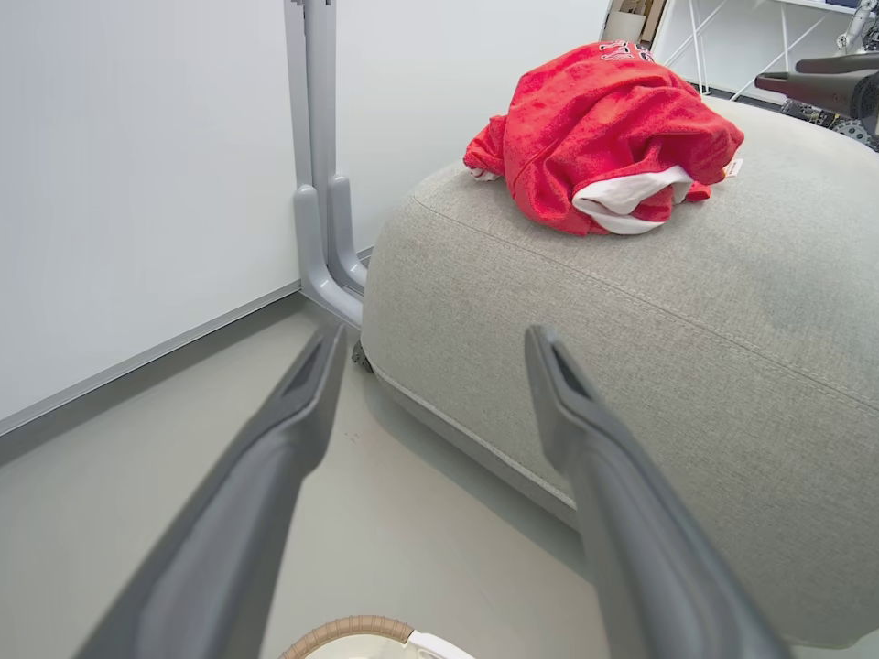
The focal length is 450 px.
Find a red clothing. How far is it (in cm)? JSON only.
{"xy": [611, 145], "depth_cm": 35.8}
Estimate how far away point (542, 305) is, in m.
0.39
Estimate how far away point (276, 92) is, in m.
0.59
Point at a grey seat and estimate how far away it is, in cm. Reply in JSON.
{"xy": [762, 332], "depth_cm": 32.3}
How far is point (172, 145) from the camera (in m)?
0.52
